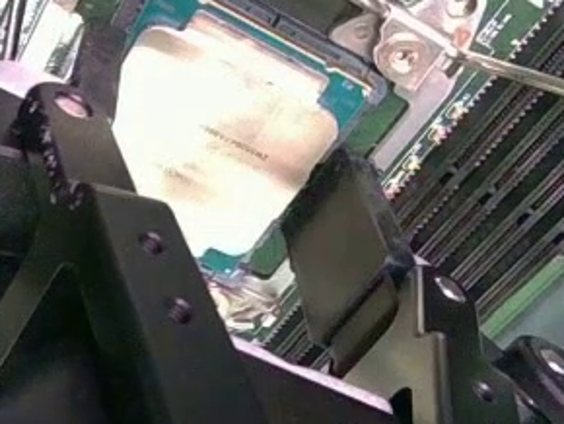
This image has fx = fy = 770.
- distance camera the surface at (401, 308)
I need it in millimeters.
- 119mm
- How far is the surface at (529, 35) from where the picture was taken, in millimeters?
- 151mm
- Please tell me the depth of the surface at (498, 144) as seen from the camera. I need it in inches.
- 6.5in
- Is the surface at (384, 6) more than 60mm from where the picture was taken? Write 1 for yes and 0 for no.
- 1
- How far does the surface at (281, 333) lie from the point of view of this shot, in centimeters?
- 19.0cm
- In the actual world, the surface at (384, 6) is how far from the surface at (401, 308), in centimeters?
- 5.5cm
